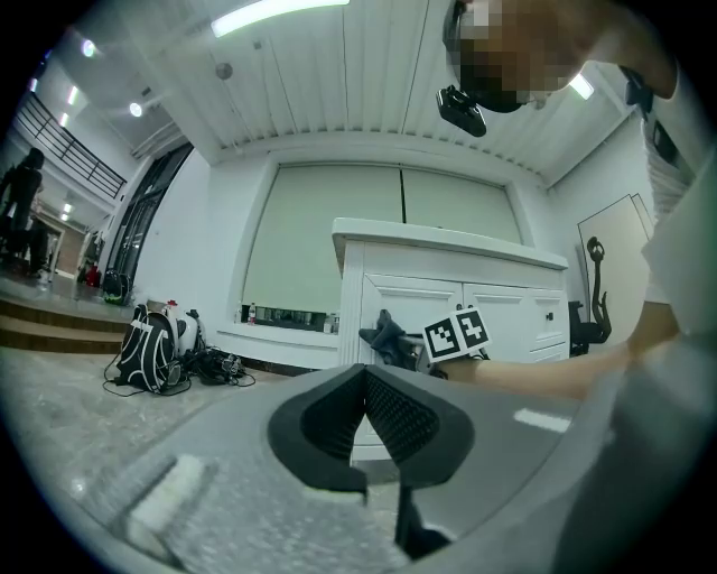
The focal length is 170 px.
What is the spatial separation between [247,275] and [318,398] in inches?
77.92

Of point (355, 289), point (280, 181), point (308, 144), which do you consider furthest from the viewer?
point (280, 181)

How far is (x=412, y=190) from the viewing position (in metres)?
1.866

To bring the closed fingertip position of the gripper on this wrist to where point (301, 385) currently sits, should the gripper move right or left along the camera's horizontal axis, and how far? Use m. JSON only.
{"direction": "left", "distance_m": 0.039}

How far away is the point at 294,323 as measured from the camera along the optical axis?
5.150 feet

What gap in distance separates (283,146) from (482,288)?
262.8cm

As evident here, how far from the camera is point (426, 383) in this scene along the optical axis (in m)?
0.079

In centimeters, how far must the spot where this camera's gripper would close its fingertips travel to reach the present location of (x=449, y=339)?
16.9

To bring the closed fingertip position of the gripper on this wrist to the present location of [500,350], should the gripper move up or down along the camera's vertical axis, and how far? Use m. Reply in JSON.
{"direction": "down", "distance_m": 0.147}

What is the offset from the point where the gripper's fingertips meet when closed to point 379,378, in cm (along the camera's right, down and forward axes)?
(0.3, 0.1, -2.0)

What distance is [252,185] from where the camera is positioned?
170.8 cm

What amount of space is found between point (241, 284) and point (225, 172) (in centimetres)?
176.8

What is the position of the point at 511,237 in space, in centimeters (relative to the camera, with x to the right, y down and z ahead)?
(199.4, -61.7, 174.2)

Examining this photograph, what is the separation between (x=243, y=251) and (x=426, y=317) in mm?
1898

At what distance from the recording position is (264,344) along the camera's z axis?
4.386 feet

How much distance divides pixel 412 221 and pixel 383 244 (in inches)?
60.19

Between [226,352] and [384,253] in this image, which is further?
[226,352]

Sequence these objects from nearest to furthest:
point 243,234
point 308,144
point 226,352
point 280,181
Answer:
1. point 226,352
2. point 243,234
3. point 308,144
4. point 280,181

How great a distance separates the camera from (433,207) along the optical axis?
1.804 metres

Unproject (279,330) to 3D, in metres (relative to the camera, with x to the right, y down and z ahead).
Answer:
(-0.705, 0.407, 1.374)

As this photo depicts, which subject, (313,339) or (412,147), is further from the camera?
(412,147)

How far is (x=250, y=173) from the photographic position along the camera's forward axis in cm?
175.9

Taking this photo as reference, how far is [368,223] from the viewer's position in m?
0.419

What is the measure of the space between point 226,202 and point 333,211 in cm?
138.0

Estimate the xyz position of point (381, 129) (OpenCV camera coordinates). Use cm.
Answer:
(27.9, -199.6, 172.2)

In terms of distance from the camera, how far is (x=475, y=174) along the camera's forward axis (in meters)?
1.882
